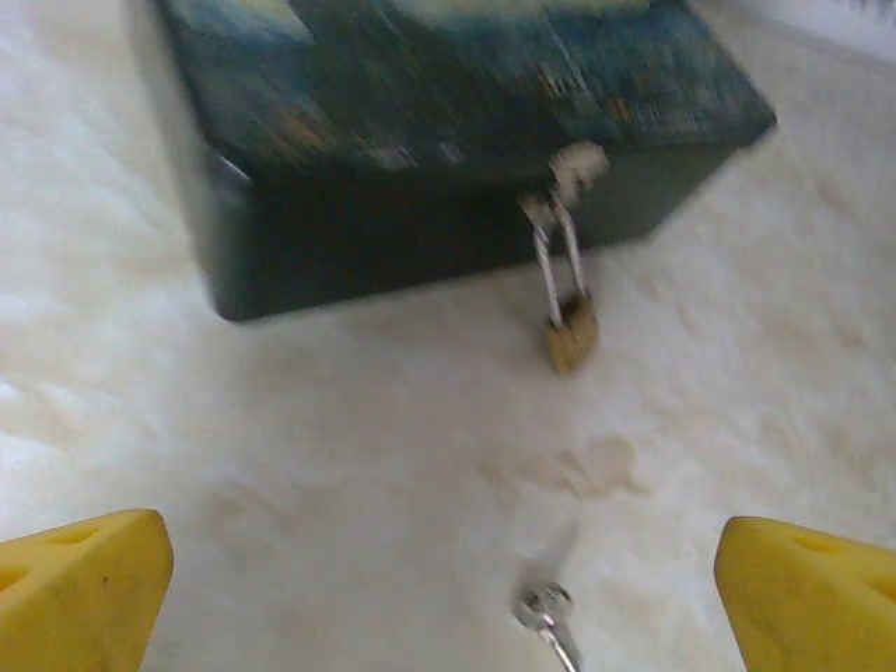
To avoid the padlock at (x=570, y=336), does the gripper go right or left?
Left

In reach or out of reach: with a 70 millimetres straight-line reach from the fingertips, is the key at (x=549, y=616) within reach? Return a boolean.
False

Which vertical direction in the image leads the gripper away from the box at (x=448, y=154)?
Down

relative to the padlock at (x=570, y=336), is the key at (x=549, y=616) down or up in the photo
Down

